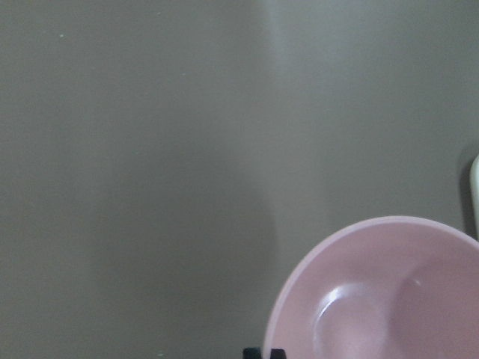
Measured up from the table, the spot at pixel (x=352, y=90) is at 0.0 cm.
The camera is 26.2 cm above the table.
